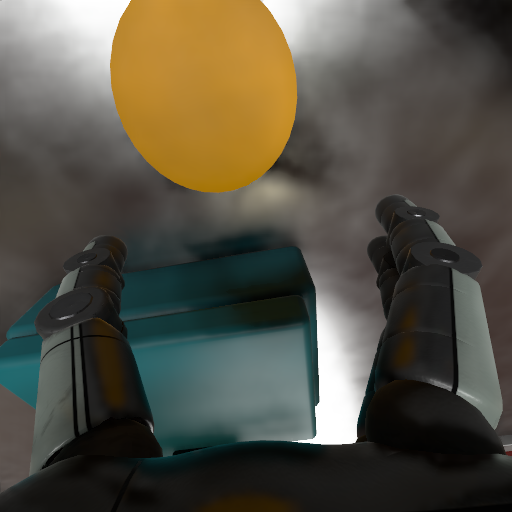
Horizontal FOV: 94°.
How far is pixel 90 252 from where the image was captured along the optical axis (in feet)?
0.35

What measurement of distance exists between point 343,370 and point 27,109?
38.0cm

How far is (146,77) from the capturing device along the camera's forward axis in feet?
0.42

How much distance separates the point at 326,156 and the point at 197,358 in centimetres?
15.6

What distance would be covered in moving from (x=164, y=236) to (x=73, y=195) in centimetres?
6.7

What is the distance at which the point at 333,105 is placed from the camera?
0.484ft

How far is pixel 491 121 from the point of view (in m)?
0.16

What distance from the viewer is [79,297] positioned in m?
0.08

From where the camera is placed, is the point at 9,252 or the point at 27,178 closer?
the point at 27,178

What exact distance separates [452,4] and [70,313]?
0.743ft

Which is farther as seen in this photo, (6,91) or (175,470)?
(6,91)

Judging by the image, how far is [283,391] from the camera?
16.6 cm

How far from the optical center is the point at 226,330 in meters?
0.13

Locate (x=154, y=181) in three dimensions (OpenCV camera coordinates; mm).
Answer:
(-72, -53, 168)

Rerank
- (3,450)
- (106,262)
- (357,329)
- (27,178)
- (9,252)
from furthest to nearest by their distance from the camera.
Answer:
(3,450) → (357,329) → (9,252) → (27,178) → (106,262)

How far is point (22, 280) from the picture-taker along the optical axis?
20.9cm

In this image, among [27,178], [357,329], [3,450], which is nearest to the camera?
[27,178]

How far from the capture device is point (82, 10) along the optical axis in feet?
0.40

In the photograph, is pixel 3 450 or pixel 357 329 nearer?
pixel 357 329

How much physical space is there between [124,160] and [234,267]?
4.14 inches

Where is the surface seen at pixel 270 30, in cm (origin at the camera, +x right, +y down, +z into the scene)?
(0.7, -11.4, 11.9)

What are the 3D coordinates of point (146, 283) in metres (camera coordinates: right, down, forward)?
(-0.085, 0.021, 0.183)

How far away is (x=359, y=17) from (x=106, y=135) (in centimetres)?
16.1
